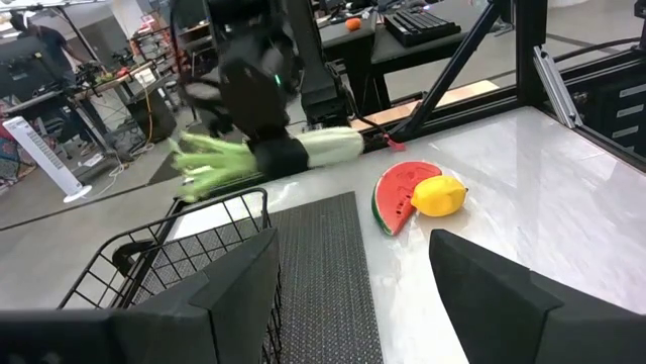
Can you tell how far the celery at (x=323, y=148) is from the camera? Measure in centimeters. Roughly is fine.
42 centimeters

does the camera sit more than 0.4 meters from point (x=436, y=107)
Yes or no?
Yes

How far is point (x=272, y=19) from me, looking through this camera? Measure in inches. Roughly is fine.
13 inches

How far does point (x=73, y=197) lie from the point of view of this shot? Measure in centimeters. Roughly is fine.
333 centimeters

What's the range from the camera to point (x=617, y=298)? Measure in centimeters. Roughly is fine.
30 centimeters

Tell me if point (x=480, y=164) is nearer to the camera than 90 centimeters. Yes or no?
Yes

